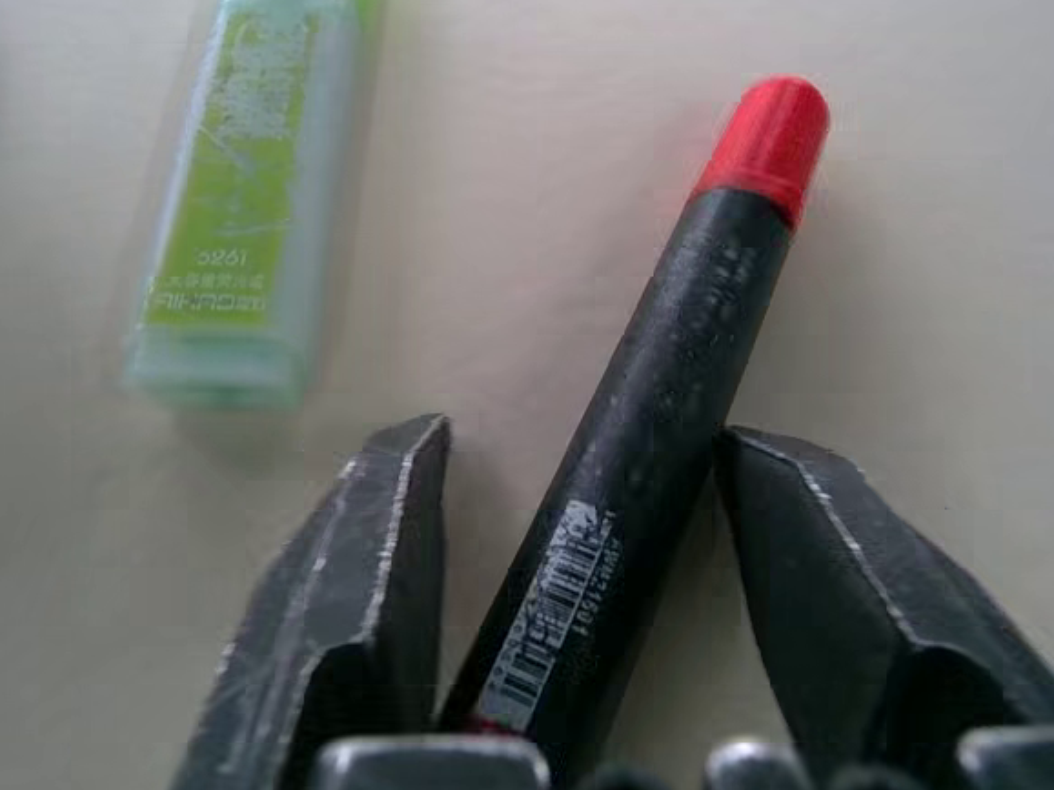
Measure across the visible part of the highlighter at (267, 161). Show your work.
Real size ≈ 2.4 cm
Edges: (182, 148), (338, 173)
Size in pixels = √((338 - 182)² + (173 - 148)²) = 158 px
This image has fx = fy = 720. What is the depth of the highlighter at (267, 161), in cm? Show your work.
Depth = focal length · real size / size in pixels = 720 · 2.4 / 158 = 10.9 cm
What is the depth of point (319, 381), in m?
0.109
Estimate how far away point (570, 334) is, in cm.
11.4
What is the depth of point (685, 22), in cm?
14.3
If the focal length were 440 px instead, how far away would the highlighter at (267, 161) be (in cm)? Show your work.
Depth = focal length · real size / size in pixels = 440 · 2.4 / 158 = 6.7 cm
